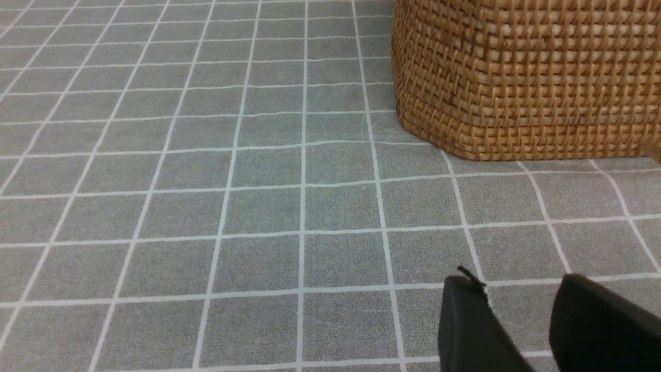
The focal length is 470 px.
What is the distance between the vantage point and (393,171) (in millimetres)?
319

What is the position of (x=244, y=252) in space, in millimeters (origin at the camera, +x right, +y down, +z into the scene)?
(-52, 35, 271)

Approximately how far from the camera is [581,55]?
271 mm

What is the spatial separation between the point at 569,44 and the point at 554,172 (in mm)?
88

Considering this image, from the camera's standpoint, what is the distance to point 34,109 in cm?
37.7

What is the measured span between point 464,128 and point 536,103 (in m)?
0.045

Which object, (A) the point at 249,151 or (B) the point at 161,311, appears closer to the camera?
(B) the point at 161,311

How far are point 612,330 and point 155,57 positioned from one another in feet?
1.420

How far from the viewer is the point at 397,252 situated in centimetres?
27.0

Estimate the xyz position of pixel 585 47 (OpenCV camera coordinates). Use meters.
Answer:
(0.144, -0.082, 0.268)

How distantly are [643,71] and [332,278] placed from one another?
0.220m

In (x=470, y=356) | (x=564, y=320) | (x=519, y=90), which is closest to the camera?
(x=470, y=356)

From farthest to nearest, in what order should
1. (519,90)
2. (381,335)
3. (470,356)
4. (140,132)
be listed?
1. (140,132)
2. (519,90)
3. (381,335)
4. (470,356)

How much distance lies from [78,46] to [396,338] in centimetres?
40.9

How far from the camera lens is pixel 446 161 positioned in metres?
0.325

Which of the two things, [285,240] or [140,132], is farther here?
[140,132]

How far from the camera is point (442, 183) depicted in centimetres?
31.0

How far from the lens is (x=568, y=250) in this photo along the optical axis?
10.62 inches

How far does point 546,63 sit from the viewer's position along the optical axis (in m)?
0.277

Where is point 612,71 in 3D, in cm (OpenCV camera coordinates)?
(16.4, -7.1, 27.6)

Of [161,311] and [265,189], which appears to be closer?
[161,311]

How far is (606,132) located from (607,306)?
25.0cm

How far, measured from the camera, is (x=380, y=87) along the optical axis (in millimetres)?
392
